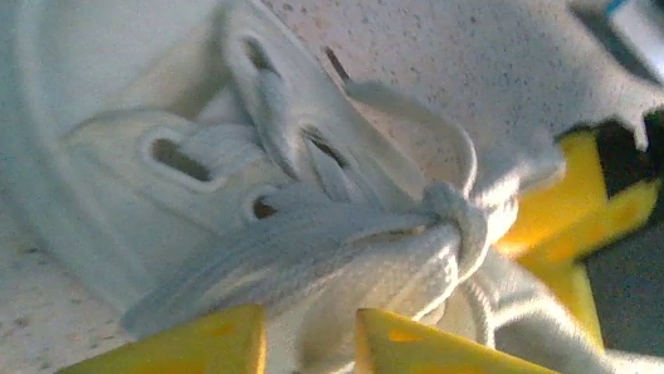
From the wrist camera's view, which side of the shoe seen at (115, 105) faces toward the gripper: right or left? Right.
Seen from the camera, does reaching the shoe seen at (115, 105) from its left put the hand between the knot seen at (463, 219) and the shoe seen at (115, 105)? No.
